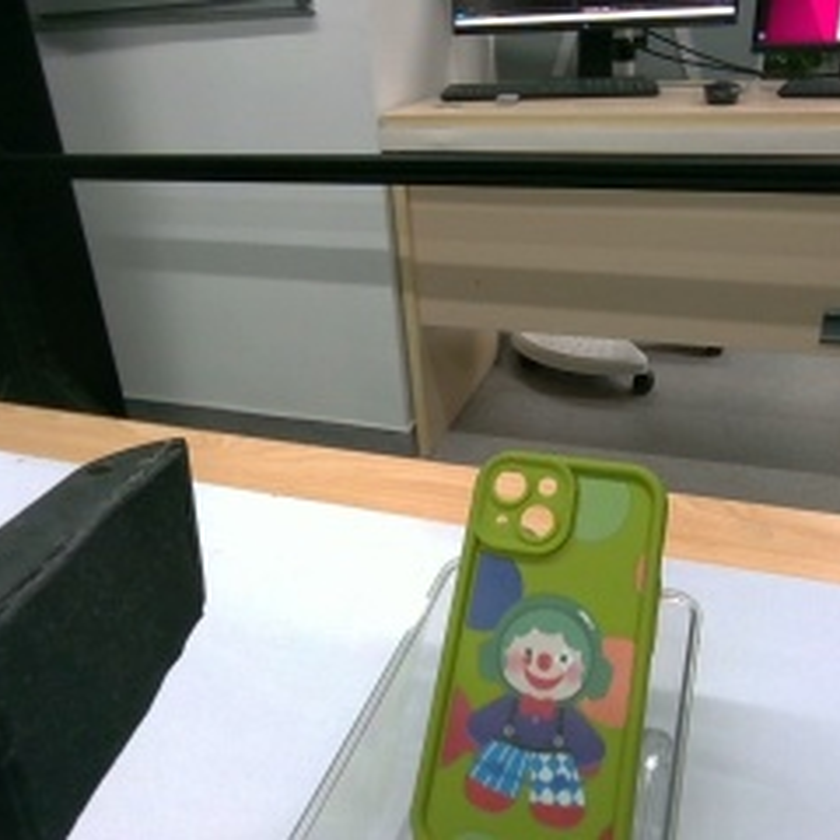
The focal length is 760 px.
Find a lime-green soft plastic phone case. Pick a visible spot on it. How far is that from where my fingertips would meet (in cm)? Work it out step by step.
Where the fingertips would meet: at (537, 463), depth ~ 11.2 cm
Lime-green soft plastic phone case: at (526, 775), depth ~ 26.3 cm
Forward = object depth - fingertip depth = 26.3 - 11.2 = 15.1 cm
Right of the fingertips ~ 0.8 cm
Down from the fingertips ~ 11.7 cm
Distance = sqrt(forward**2 + right**2 + down**2) = sqrt(15.1**2 + 0.8**2 + 11.7**2) = 19.1 cm
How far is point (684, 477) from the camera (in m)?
1.643
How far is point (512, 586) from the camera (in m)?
0.290
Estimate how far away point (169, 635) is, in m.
0.086
